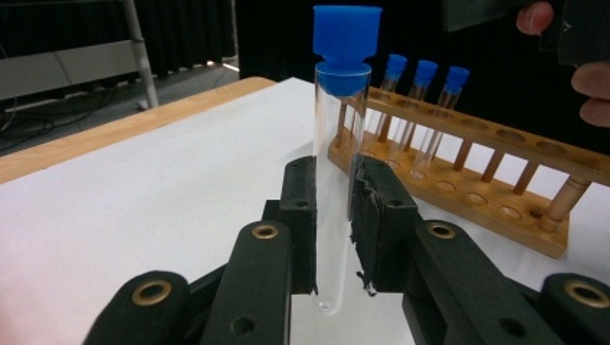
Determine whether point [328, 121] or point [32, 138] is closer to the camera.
point [328, 121]
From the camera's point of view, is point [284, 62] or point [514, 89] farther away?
point [284, 62]
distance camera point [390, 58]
about 284 mm
